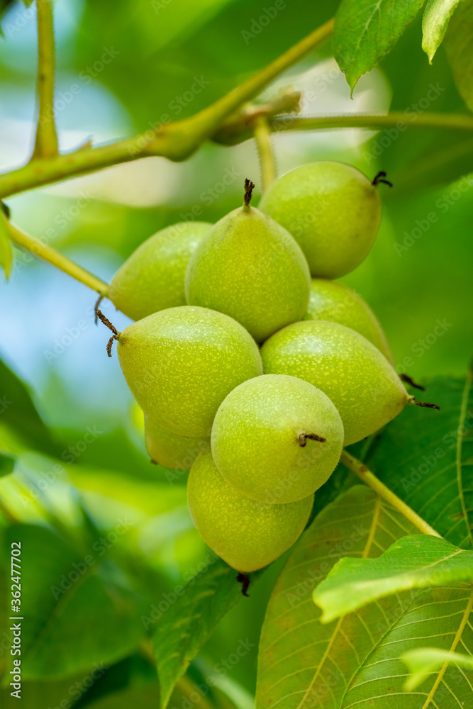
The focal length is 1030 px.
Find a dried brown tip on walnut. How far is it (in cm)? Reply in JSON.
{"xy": [110, 327], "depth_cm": 29.2}
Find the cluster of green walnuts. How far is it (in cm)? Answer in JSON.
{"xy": [256, 335], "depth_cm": 31.6}
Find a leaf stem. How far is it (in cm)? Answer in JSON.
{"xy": [386, 493], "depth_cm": 32.2}
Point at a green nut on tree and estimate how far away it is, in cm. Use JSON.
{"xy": [340, 372], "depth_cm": 29.5}
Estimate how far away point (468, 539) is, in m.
0.320
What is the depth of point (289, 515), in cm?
29.1
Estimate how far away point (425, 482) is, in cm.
34.2
